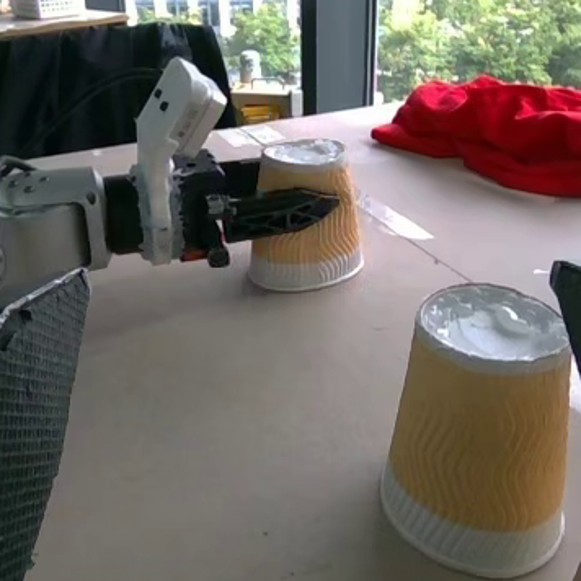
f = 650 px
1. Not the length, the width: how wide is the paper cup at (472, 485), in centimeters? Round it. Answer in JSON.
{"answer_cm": 6}
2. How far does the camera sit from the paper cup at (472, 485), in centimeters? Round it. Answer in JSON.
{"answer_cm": 22}
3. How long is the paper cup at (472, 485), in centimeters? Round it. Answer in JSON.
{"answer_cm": 10}
